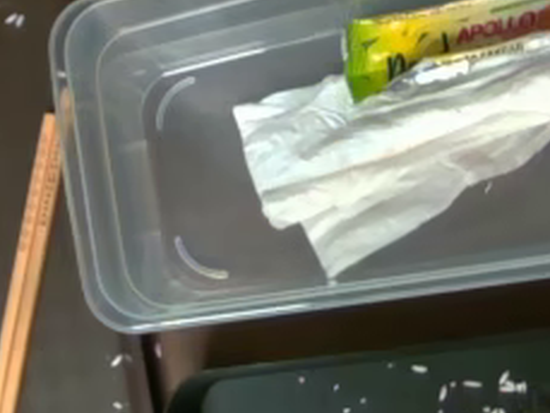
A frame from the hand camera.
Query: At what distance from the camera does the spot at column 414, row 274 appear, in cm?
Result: Roughly 37.1 cm from the viewpoint.
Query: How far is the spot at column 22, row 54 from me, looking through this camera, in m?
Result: 0.401 m, roughly.
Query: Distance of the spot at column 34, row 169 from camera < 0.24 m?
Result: no
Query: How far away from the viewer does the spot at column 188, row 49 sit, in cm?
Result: It's roughly 37.9 cm from the lens.
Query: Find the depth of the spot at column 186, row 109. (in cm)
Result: Its depth is about 38.8 cm.
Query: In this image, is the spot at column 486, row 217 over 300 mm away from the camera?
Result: yes
